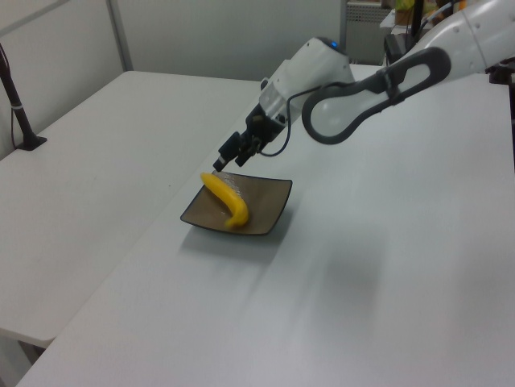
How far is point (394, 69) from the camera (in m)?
0.814
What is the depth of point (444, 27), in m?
0.820
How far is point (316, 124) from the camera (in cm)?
85.7
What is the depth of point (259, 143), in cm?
105.0
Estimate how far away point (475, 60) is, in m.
0.816
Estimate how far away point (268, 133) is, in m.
0.997
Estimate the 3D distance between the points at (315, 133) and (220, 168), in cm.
25.0
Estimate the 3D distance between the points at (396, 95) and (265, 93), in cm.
26.6
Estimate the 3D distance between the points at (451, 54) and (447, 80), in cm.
4.5
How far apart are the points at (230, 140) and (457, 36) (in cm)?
45.1
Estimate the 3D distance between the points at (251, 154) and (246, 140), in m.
0.097
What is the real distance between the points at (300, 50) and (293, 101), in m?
0.095
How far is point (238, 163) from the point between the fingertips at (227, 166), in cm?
4.4
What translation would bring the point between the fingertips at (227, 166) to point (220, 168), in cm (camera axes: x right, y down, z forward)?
-1.2, 0.6, -5.2
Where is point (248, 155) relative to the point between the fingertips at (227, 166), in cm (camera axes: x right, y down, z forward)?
4.6, -2.7, 2.0
